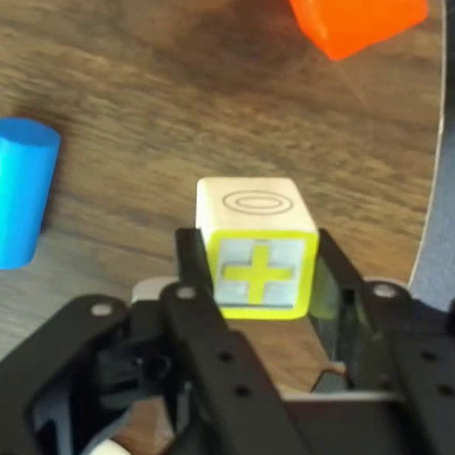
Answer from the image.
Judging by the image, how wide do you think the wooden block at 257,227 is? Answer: ~0.029m
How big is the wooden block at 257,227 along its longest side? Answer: ~0.042m
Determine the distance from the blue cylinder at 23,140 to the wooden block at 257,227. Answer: ~0.119m
